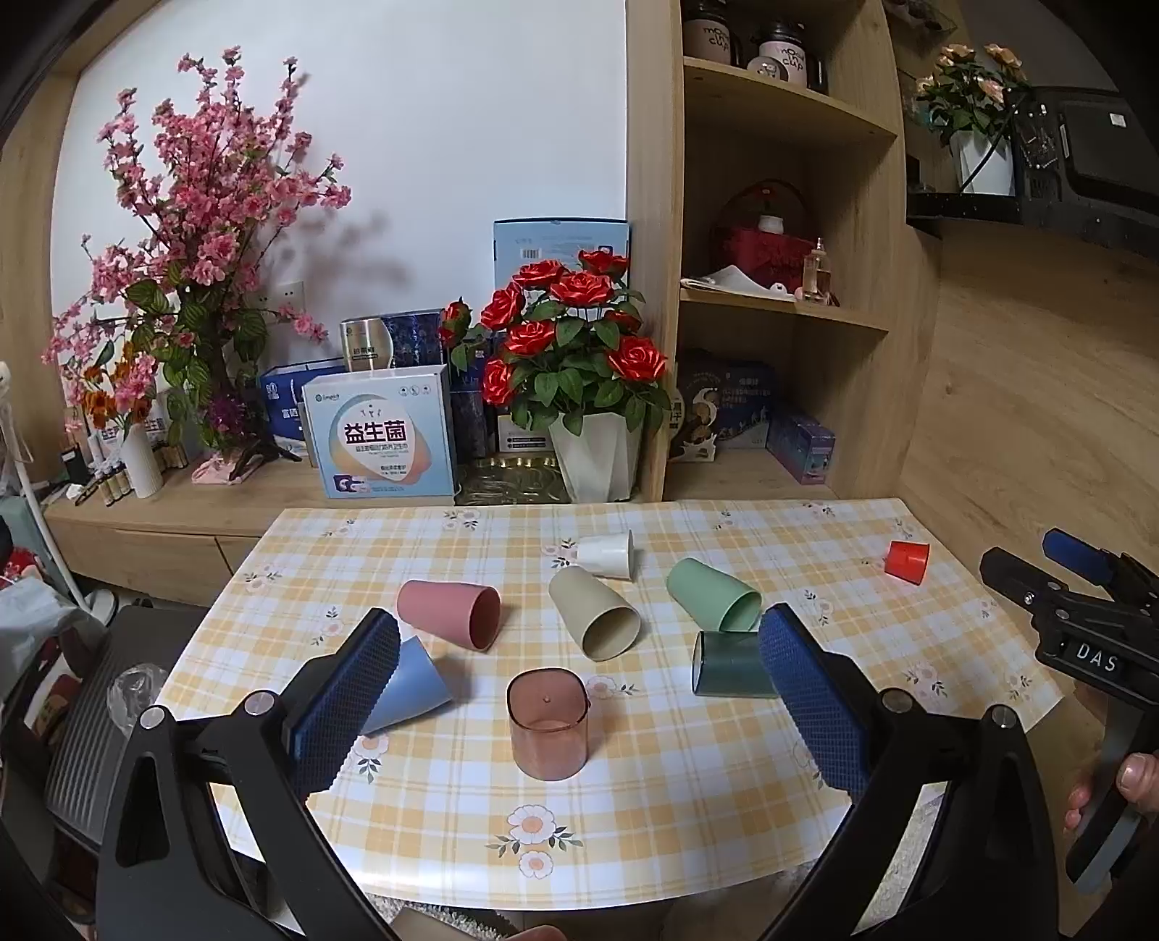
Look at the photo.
(1) A tray lid slides in from the camera's right side. Which is hidden last: the beige cup at (595, 614) or the blue cup at (412, 685)?
Solution: the blue cup
(2) Putting the white cup at (607, 555) into the spot the blue cup at (412, 685) currently occupies means moving it which way in the image, right or left?
Solution: left
(3) If the camera were pointing due south, would the dark teal cup at (729, 664) be west or east of the red cup at (906, 561)?
Solution: east
(4) Suppose scene points in front of the lens get negative z values. Which object's z is the minimum of the two, the red cup at (906, 561) or the blue cup at (412, 685)?
Solution: the red cup
(5) If a card slides sideways across the lens and the red cup at (906, 561) is still visible after the green cup at (713, 596) is hidden, which side did the card come from, left or right?
Solution: left
